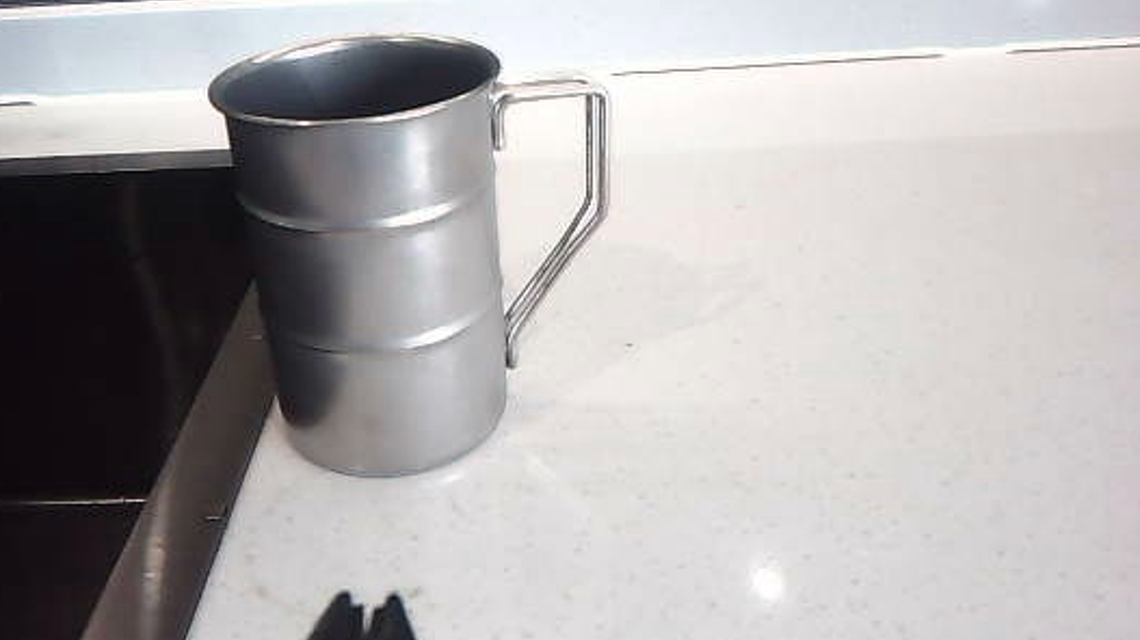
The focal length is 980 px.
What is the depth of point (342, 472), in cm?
27.4
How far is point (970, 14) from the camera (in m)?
0.56
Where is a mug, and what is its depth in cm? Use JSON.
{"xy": [362, 137], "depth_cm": 22.4}
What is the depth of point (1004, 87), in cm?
52.7
